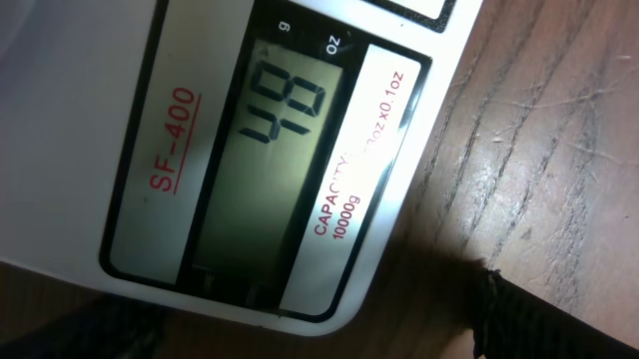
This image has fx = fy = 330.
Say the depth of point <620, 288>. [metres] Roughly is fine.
About 0.10 m
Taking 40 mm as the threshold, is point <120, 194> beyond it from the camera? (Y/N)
Y
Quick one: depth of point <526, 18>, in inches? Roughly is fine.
About 3 in
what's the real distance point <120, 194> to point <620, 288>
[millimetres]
About 140 mm
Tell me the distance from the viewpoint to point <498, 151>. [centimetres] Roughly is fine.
About 9 cm
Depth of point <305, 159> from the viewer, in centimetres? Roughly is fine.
About 7 cm
